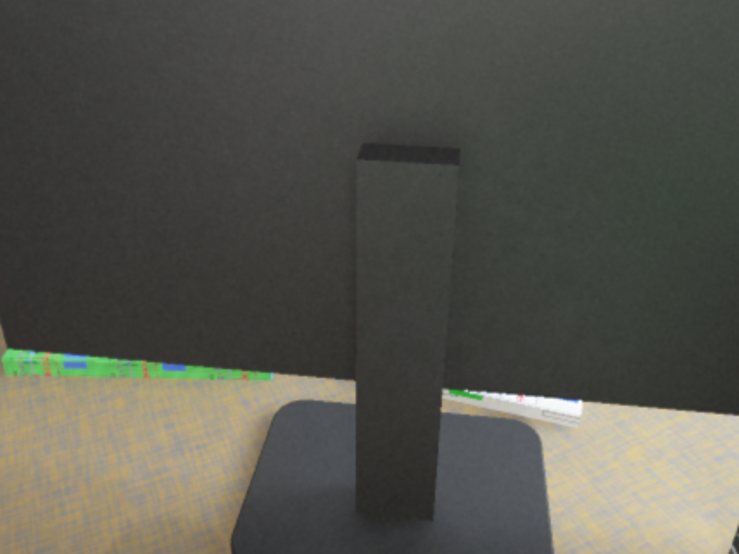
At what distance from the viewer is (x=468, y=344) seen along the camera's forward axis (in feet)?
1.571

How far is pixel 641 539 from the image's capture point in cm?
52.9

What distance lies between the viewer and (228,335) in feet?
1.642

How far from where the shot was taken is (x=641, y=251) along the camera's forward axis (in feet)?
1.408

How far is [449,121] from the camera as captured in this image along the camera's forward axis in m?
0.403

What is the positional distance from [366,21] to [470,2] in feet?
0.179

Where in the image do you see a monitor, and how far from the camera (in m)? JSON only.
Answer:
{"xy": [420, 2], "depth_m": 0.372}

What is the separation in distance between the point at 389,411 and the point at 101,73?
27.1cm

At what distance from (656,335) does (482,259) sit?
11.9 centimetres

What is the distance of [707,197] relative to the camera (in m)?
0.407

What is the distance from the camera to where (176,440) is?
23.88 inches

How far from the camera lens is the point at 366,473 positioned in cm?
51.3

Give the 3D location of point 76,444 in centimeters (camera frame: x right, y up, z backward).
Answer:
(-23.6, -13.4, -60.2)

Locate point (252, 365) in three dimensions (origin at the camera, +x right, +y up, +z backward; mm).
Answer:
(-80, -60, -511)
